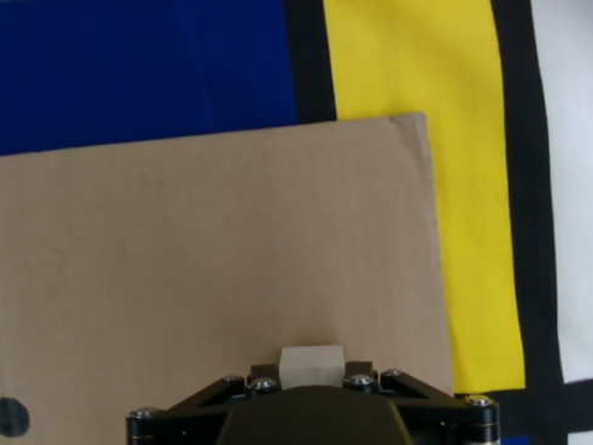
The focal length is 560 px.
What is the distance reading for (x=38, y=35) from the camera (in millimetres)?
285

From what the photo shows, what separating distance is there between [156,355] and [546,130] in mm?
229

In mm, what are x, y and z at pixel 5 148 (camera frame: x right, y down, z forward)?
(-147, -37, 289)

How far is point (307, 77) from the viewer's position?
0.281 metres

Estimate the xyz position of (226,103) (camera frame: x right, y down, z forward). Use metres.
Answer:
(-0.035, -0.060, 0.283)

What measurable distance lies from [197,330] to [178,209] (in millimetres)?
63

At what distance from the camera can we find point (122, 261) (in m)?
0.288

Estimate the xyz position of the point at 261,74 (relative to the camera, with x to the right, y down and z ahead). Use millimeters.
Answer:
(-18, -74, 281)

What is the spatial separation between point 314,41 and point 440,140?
0.080 meters

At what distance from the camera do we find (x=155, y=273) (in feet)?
0.944

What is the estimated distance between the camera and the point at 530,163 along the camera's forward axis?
279 millimetres

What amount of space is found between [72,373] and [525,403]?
23.6cm

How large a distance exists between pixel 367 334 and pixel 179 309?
9.7 cm

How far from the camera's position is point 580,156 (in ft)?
0.911

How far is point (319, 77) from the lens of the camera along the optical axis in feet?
0.920

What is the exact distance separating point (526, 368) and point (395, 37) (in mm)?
182

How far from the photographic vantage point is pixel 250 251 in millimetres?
285

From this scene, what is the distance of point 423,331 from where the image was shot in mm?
284
